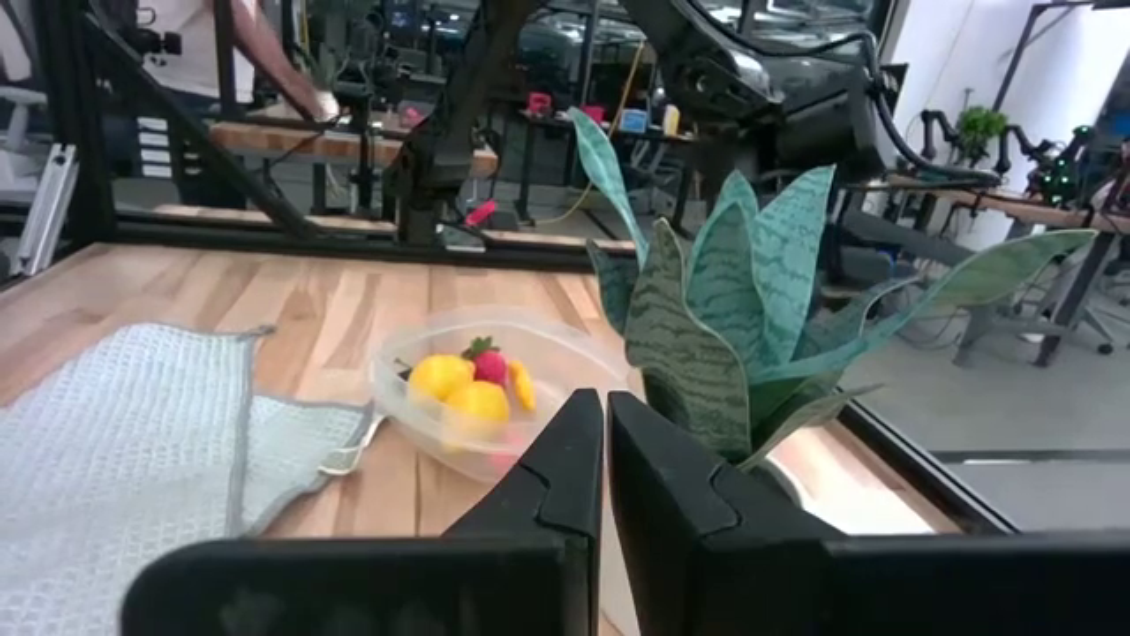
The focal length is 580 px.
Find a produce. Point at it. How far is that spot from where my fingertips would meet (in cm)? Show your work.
Where the fingertips would meet: pixel (618, 414), depth ≈ 10.9 cm
Produce: pixel (445, 371), depth ≈ 40.0 cm
Ahead = object depth − fingertip depth = 40.0 − 10.9 = 29.1 cm
Right of the fingertips ≈ -9.2 cm
Down from the fingertips ≈ 2.0 cm
Distance = √(ahead² + right² + down²) = √(29.1² + (-9.2)² + 2.0²) = 30.6 cm
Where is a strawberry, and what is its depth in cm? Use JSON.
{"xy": [484, 354], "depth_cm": 45.2}
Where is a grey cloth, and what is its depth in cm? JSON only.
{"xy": [159, 461], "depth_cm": 33.2}
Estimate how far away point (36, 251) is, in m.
0.555
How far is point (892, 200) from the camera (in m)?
3.642
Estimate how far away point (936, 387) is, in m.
2.804
